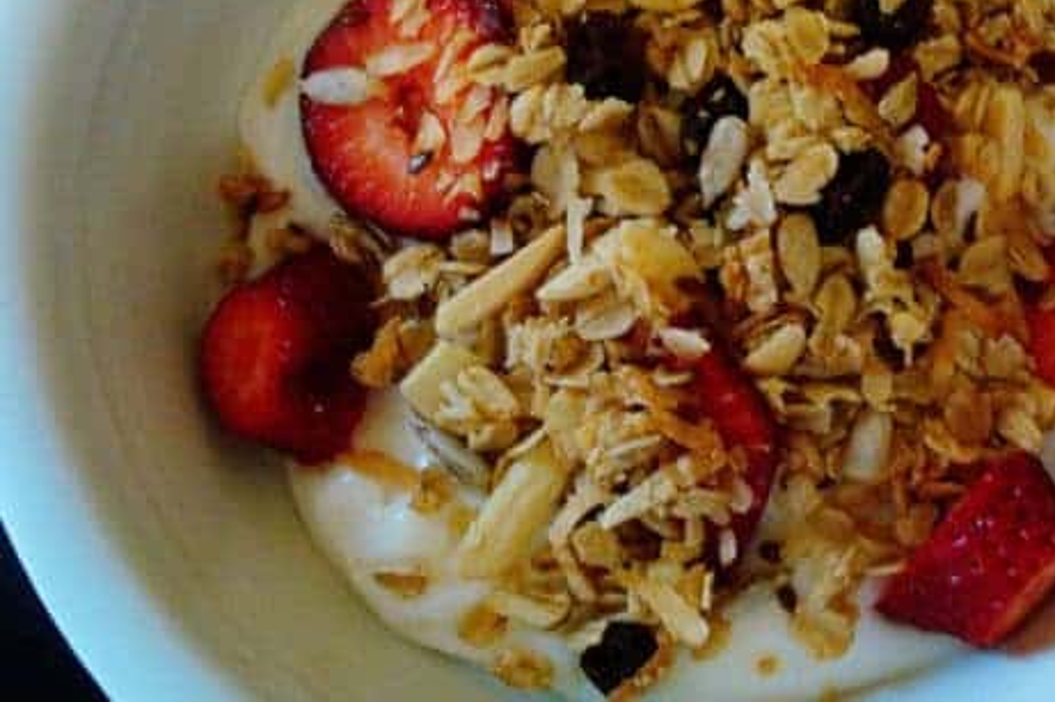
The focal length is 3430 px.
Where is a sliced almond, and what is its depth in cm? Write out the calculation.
Location: (500, 284)
Edges: (438, 330), (566, 234)
Size in pixels = √((566 - 438)² + (330 - 234)²) = 160 px
Real size ≈ 1.8 cm
Distance = focal length · real size / size in pixels = 3430 · 1.8 / 160 = 38.6 cm
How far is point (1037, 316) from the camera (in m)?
0.38
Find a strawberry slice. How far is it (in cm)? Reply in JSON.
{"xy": [410, 104], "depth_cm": 38.7}
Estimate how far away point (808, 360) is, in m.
0.37
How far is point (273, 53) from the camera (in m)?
0.40
